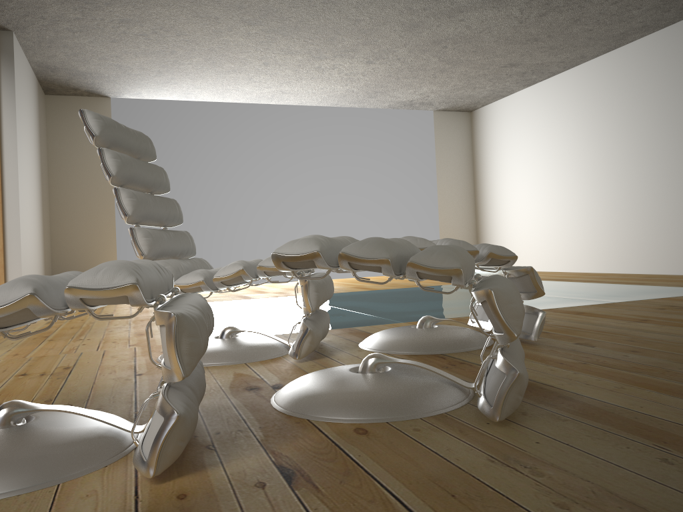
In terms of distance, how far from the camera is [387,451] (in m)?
1.15

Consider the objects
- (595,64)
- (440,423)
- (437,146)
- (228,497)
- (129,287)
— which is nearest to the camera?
(228,497)

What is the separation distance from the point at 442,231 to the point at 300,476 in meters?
8.07

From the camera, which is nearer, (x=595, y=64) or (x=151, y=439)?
(x=151, y=439)

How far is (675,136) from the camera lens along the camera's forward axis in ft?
19.0

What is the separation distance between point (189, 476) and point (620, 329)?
6.88 feet

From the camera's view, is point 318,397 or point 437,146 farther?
point 437,146

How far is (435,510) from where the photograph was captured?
2.90 feet

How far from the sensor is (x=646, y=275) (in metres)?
5.94

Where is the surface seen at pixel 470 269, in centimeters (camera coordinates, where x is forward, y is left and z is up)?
(158, -34, -8)

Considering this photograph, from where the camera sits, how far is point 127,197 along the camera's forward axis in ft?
7.17

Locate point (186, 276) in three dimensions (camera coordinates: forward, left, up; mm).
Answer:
(2170, 569, -140)

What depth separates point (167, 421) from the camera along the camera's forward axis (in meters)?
1.04

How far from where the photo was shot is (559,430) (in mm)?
1229

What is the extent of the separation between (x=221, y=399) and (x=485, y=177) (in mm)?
7781

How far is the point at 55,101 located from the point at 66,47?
1.81 m

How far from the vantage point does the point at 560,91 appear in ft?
23.9

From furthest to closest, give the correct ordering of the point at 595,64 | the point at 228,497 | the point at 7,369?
1. the point at 595,64
2. the point at 7,369
3. the point at 228,497

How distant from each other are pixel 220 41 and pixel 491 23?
8.43ft

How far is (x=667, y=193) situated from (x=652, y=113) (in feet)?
2.75

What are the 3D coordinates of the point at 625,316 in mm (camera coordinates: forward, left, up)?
(2956, -1422, -390)

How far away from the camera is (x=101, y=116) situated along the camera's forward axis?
7.38 ft
